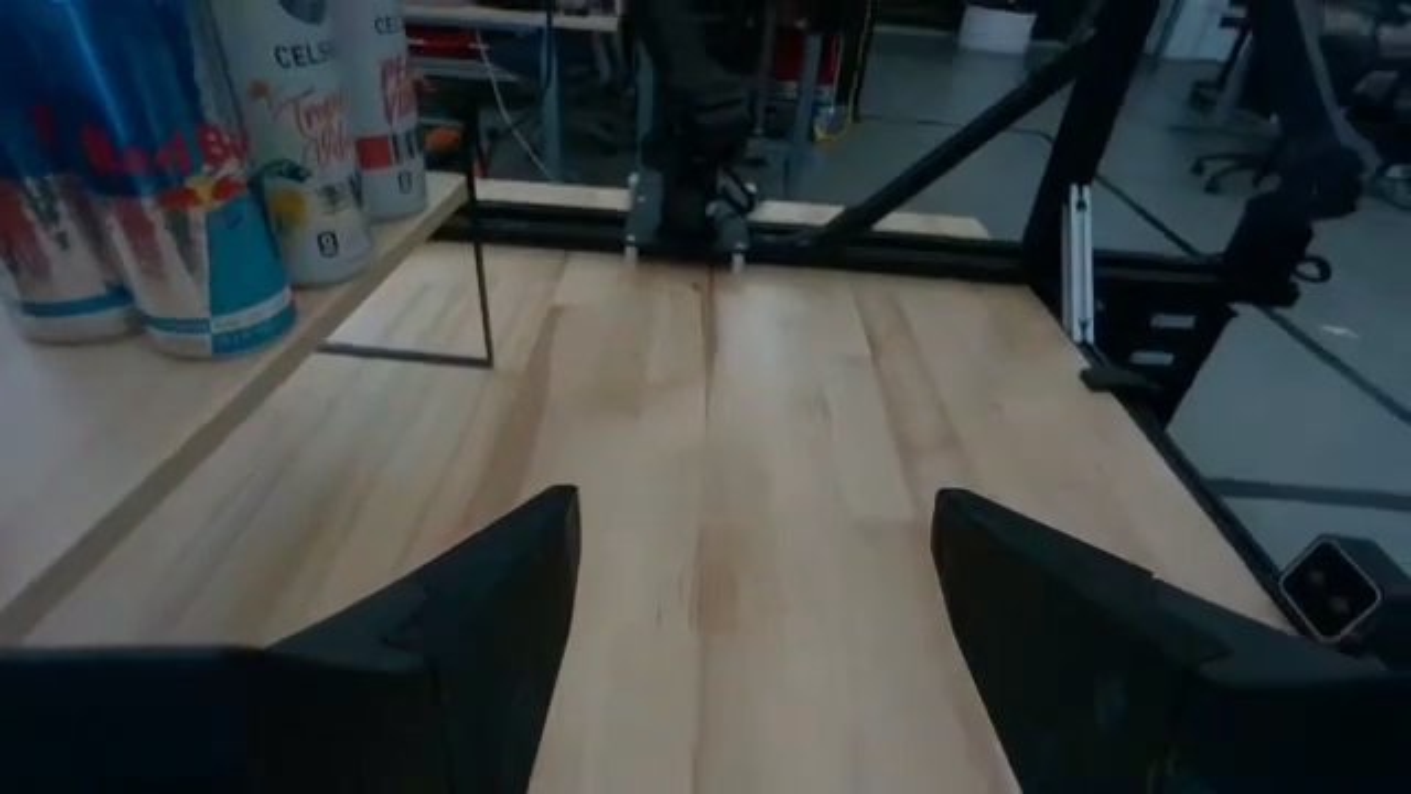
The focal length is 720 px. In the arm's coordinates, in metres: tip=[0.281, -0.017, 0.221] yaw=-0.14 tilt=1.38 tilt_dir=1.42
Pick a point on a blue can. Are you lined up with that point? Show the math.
Blue can: at (139, 117)
Spot straight below the gripper: below the image
Offset right in the image: about -0.190 m
Offset up in the image: about 0.148 m
Image right, in the arm's axes = (cos(yaw), sin(yaw)) = (cos(-0.14), sin(-0.14)) = (0.990, -0.140)
Image up, in the arm's axes = (-sin(yaw), cos(yaw)) = (0.140, 0.990)
Move = offset right * image right + offset up * image up = -0.190 * (0.990, -0.140) + 0.148 * (0.140, 0.990) = (-0.167, 0.173) m
Goal = tip + move = (0.281, -0.017) + (-0.167, 0.173) = (0.114, 0.156) m
Length of the move = sqrt((-0.167)^2 + 0.173^2) = 0.240 m
Lined up (within 0.02 m)? 0.240 >= 0.02, so no
